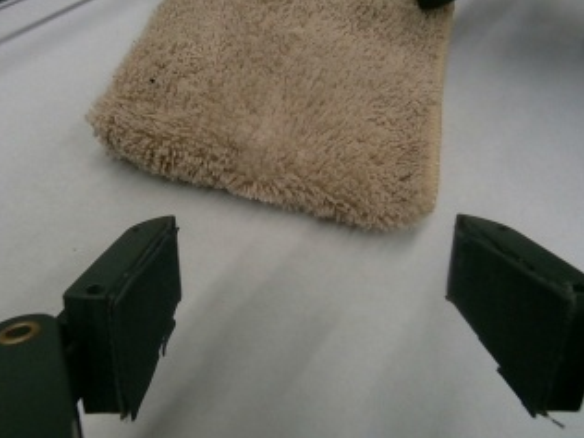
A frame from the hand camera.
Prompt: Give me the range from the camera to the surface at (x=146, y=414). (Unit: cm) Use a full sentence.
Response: In camera coordinates, the surface at (x=146, y=414) has a depth of 11.3cm.

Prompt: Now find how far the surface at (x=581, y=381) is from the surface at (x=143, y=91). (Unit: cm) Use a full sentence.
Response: The straight-line distance between the surface at (x=143, y=91) and the surface at (x=581, y=381) is 15.0cm.

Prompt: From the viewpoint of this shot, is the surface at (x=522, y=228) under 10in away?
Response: yes

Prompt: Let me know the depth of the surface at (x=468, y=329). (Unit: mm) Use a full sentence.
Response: In this image, the depth of the surface at (x=468, y=329) is roughly 141mm.

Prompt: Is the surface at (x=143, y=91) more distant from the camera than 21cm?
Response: no

